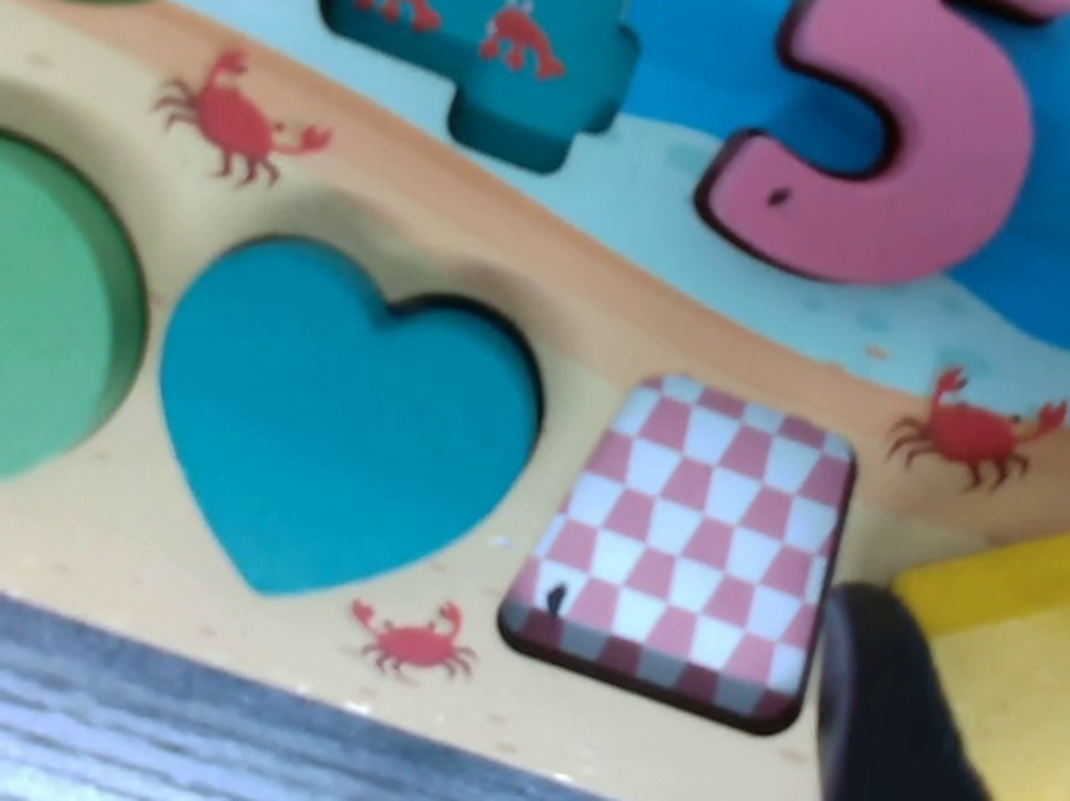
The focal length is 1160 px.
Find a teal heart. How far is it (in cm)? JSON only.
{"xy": [352, 431], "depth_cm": 10.9}
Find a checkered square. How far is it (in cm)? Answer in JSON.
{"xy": [677, 569], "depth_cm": 12.2}
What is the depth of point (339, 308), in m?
0.106
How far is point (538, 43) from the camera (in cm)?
10.8
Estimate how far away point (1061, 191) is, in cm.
10.9
